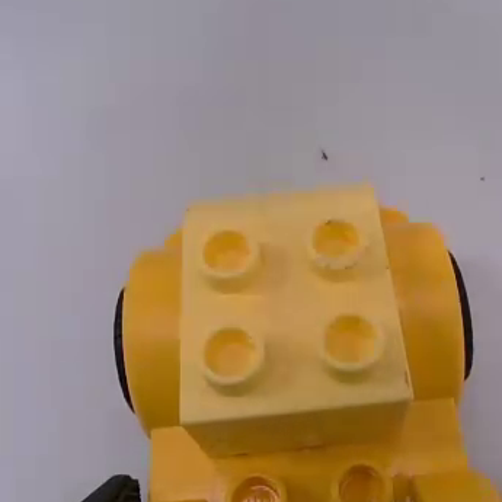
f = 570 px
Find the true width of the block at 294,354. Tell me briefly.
3.0 cm or so.
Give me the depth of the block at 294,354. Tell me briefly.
About 7.6 cm from the camera.
